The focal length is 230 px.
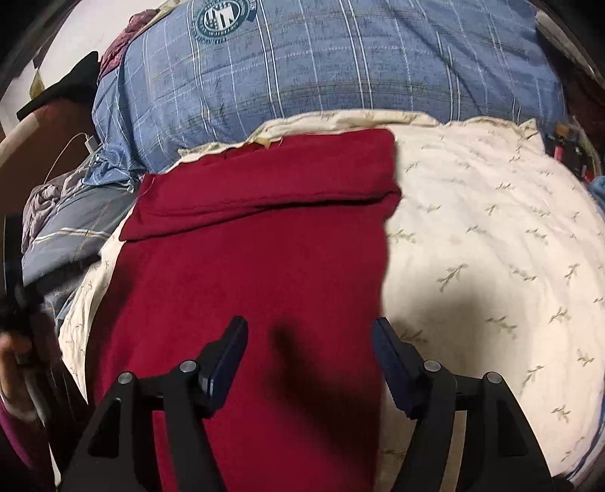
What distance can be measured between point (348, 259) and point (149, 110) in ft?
1.85

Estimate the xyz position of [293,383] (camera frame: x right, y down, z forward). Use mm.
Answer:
(-7, 73, 121)

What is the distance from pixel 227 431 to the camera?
0.11m

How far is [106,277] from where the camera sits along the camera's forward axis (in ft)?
0.82

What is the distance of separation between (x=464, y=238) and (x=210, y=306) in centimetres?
19.9

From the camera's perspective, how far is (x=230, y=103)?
13.45 inches

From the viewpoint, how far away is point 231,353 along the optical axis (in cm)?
8.8

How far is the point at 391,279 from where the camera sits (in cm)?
14.6

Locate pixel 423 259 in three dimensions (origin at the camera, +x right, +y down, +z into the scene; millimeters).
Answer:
(79, 2, 143)

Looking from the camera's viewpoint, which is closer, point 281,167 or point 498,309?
point 498,309

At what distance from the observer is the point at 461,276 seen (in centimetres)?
12.5

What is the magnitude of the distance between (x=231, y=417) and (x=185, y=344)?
0.227 ft

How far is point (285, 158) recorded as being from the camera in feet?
0.77

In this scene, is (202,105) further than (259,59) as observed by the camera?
Yes

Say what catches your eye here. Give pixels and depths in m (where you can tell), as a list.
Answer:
- round crest [221,19]
- cream leaf-print cushion [492,246]: 0.130 m
- dark red garment [261,273]: 0.173 m

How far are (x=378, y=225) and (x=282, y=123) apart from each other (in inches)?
10.96

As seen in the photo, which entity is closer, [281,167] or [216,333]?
[216,333]

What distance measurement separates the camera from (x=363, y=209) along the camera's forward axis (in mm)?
180
